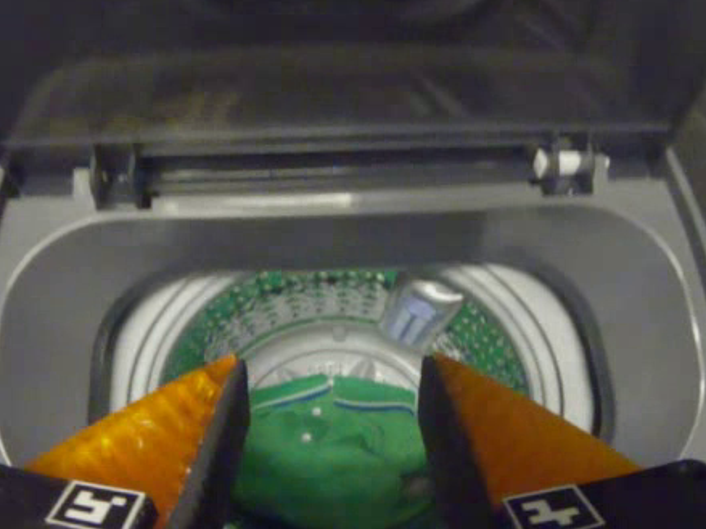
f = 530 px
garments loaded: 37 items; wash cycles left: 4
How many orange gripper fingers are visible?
Two orange gripper fingers are visible.
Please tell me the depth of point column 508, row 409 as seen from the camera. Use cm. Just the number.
12.3
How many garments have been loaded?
37 items
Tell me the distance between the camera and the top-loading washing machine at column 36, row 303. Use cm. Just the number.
20.6
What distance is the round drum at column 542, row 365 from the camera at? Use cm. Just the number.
27.5
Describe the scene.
The camera looks down into an open top-loading washing machine with a grey rim and a round metal drum. A gripper with orange fingers reaches toward the opening, and a green collared garment is in view between the fingers.
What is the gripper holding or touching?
It appears to be holding a green collared shirt between its fingers.
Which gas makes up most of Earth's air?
Nitrogen
